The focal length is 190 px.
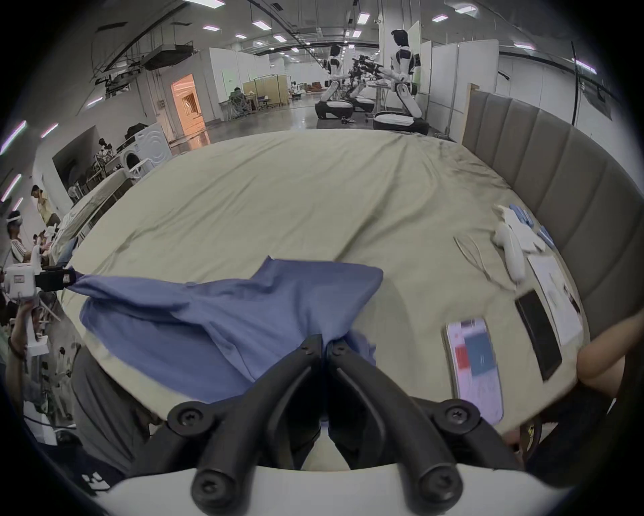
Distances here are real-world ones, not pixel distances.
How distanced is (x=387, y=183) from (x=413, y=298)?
304 mm

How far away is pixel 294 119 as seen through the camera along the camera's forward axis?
374.5cm

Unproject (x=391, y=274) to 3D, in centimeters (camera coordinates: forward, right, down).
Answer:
(26.0, 9.9, 2.3)

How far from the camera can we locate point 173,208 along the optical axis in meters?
0.435

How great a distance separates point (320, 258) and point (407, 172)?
0.390 meters

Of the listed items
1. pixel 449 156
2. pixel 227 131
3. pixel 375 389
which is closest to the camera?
pixel 375 389

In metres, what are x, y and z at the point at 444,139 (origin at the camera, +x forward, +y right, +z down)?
(2.352, 2.041, -1.986)

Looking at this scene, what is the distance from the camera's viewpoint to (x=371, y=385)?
6.3cm

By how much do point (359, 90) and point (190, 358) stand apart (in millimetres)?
5425

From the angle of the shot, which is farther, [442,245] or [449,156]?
[449,156]

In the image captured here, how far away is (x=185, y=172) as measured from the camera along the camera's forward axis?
627 millimetres

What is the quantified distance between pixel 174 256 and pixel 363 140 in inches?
29.82

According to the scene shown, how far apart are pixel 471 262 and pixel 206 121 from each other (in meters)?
8.392

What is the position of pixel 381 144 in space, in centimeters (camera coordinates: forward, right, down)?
(63.7, 23.4, -44.5)

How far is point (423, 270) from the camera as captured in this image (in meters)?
0.261

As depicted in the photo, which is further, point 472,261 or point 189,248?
point 189,248

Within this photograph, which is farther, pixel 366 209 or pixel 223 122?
pixel 223 122

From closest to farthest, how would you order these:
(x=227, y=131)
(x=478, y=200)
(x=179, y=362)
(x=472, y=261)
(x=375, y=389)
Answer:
1. (x=375, y=389)
2. (x=179, y=362)
3. (x=472, y=261)
4. (x=478, y=200)
5. (x=227, y=131)

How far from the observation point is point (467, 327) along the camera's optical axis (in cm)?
19.1

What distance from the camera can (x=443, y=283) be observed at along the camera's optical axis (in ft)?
0.798

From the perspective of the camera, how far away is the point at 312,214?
35.6 cm

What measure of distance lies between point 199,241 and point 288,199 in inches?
8.14

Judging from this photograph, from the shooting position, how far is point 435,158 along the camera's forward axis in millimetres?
559
